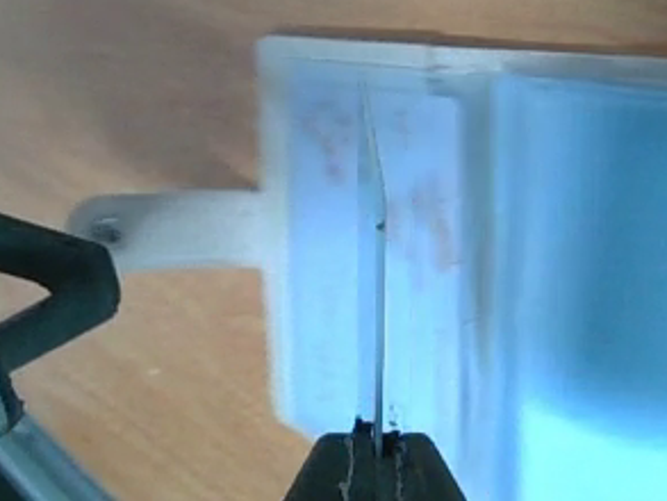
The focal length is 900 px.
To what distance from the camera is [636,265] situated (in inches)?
5.96

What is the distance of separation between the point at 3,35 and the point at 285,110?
17.5 centimetres

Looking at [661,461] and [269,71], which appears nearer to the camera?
[661,461]

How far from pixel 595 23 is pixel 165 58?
144mm

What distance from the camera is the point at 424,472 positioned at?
83 mm

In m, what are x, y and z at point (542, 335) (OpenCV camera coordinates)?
(0.040, 0.016, 0.170)

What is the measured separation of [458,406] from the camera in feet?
0.630

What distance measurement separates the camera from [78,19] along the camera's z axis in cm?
29.5

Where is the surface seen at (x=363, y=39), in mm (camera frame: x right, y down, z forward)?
(7, -47, 198)

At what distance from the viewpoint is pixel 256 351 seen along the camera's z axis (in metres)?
0.257

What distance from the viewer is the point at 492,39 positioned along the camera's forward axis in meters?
0.172

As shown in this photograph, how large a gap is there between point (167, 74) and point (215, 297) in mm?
67

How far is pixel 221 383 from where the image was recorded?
275mm

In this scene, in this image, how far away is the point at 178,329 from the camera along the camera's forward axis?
0.287m

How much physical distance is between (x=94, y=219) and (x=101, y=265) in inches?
1.78

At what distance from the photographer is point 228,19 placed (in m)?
0.234

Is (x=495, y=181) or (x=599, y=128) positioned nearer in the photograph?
(x=599, y=128)

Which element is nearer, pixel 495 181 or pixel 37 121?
pixel 495 181

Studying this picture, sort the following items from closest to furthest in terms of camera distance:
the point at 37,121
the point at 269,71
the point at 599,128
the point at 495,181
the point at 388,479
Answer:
the point at 388,479, the point at 599,128, the point at 495,181, the point at 269,71, the point at 37,121

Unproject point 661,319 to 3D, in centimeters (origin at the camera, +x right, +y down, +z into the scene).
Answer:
(5.5, 1.2, 15.0)

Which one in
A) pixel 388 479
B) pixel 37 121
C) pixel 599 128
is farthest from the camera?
pixel 37 121

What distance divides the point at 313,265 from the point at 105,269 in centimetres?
5.1

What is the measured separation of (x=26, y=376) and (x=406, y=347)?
242 mm
